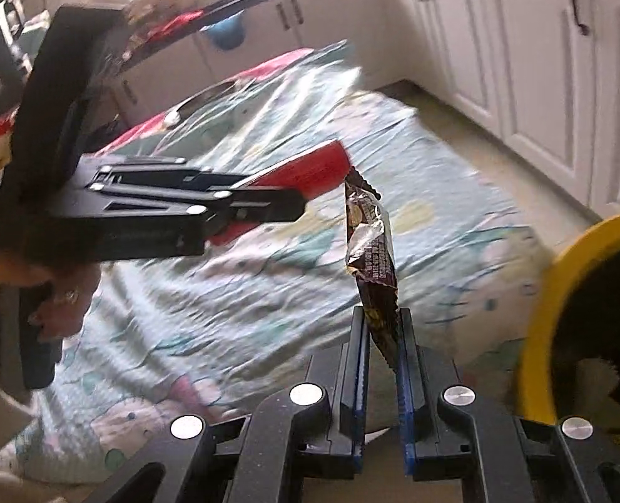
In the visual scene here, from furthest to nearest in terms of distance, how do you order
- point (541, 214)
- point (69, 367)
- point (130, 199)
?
point (541, 214)
point (69, 367)
point (130, 199)

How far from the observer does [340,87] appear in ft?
1.528

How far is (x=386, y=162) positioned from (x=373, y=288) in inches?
8.77

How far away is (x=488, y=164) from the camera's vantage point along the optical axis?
1.137 meters

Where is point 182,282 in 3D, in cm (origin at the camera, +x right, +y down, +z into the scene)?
(-10.3, 2.5, 29.9)

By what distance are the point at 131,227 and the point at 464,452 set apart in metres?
0.127

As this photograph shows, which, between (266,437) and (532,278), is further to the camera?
(532,278)

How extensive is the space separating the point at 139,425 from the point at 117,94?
1.739 meters

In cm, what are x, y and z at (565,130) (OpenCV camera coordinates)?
(57.1, -27.2, 69.6)

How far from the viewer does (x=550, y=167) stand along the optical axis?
0.831m

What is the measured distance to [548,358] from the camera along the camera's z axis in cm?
19.2

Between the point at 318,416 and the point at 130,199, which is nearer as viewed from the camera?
the point at 318,416

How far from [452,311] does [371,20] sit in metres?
1.667

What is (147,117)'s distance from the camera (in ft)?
5.281

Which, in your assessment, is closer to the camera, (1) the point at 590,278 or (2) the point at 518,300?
(2) the point at 518,300

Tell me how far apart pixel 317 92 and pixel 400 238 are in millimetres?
315

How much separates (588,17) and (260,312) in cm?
71.6

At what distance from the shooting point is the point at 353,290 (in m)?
0.223

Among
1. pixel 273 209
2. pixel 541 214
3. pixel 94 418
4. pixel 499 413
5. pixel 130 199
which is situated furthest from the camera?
pixel 541 214

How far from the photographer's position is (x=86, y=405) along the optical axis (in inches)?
9.39

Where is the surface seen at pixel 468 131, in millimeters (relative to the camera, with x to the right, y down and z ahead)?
(590, -454, 1306)

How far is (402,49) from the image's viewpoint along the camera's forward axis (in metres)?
1.515

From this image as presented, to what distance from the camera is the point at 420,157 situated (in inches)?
11.73
